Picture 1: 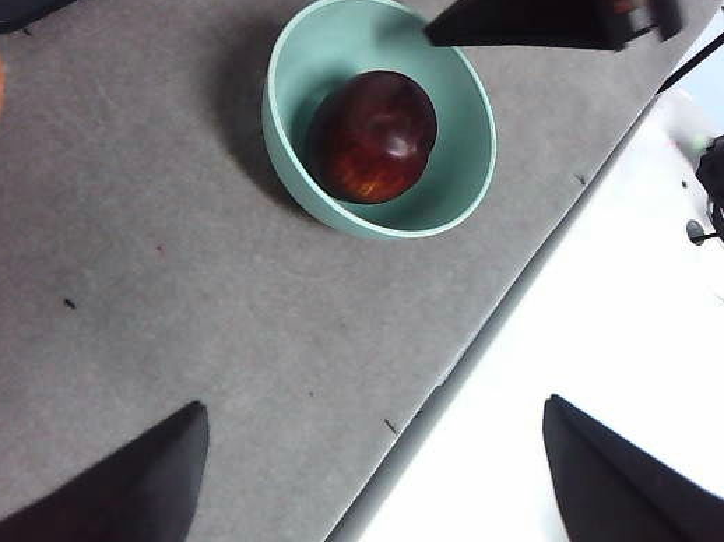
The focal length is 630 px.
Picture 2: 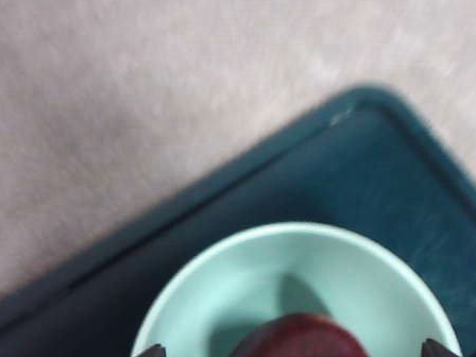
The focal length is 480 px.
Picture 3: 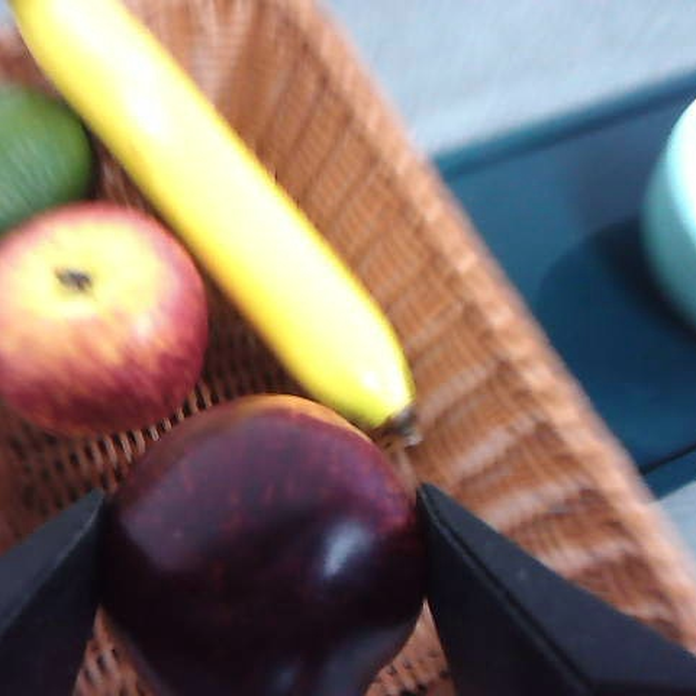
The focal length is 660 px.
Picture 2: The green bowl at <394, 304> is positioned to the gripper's right.
